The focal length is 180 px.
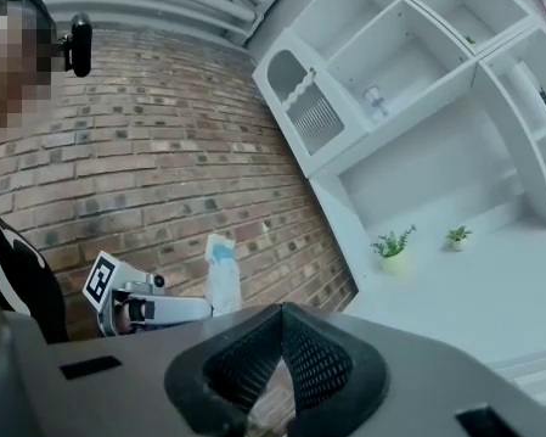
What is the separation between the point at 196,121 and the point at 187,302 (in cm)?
73.0

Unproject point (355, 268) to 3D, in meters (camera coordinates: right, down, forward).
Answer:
(0.329, 0.201, 0.679)

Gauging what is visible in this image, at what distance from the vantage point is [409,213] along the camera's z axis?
2.339 ft

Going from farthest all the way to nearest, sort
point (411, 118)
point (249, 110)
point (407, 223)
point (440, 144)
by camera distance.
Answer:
point (249, 110) → point (407, 223) → point (440, 144) → point (411, 118)

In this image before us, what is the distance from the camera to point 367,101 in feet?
1.880

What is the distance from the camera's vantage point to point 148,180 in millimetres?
486

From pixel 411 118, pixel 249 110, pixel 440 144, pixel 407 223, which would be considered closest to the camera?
pixel 411 118

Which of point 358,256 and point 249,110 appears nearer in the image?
point 358,256

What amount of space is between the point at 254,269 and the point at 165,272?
0.887 feet

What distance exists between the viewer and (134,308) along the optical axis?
16.2 centimetres

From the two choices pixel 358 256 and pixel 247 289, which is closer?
pixel 247 289

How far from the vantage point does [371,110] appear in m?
0.586

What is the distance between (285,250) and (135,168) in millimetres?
576

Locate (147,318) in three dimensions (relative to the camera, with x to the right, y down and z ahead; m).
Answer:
(-0.131, 0.103, 0.158)

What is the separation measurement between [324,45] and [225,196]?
3.057 feet

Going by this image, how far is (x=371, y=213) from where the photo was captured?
0.842 m

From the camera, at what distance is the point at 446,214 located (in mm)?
596

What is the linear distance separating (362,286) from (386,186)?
1.539 ft

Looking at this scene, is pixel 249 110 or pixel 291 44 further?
pixel 249 110

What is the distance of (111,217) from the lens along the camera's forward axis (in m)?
0.392

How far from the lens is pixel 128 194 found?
437mm

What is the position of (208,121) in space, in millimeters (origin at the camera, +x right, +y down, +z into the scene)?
(-277, -411, 704)

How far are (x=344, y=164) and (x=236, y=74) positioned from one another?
0.892m
